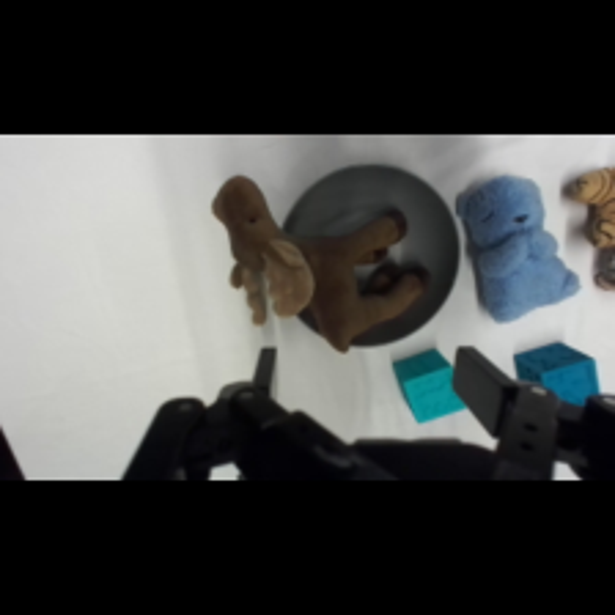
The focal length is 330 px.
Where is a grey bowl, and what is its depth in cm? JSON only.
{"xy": [347, 199], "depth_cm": 33.6}
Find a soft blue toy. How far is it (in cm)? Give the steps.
Pixel: (520, 270)
Endpoints: (488, 185), (537, 305)
Size in pixels = sqrt((537 - 488)^2 + (305 - 185)^2) = 130 px
Real size ≈ 12.8 cm
Distance = focal length * real size / size in pixels = 330 * 12.8 / 130 = 32.5 cm
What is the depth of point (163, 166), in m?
0.352
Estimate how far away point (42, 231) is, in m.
0.374
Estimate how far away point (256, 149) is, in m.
0.346
